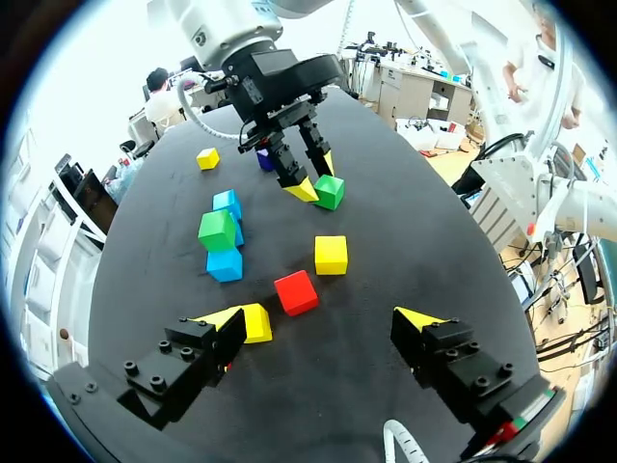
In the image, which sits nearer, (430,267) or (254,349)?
(254,349)

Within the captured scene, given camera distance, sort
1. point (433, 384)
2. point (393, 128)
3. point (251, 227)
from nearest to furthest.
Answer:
1. point (433, 384)
2. point (251, 227)
3. point (393, 128)

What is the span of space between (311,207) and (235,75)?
187 mm

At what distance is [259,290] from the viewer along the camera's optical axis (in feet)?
0.662

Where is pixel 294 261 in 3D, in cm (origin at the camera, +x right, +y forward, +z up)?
(-2.6, 22.0, -2.8)

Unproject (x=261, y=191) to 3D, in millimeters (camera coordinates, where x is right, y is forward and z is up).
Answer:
(-83, 288, 66)

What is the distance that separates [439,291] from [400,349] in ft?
0.440

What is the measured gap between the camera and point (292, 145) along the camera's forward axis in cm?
36.2

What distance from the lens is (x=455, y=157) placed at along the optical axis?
168.2 centimetres

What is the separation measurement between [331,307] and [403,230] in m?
0.132

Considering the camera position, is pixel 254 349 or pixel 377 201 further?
pixel 377 201

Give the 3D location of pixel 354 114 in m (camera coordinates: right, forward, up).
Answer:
(0.093, 0.448, 0.312)

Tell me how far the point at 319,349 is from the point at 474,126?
11.733ft

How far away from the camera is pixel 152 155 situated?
1.412 feet

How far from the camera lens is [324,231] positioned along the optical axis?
243 millimetres

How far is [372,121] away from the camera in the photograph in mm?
424

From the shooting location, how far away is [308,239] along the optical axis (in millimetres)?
236

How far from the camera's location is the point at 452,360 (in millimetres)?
50

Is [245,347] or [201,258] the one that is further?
[201,258]

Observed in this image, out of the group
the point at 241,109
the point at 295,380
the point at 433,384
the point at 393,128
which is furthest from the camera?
the point at 393,128

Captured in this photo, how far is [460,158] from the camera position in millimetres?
1678

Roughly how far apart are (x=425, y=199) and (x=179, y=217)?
38.2 cm

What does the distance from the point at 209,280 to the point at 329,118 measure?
0.435 meters
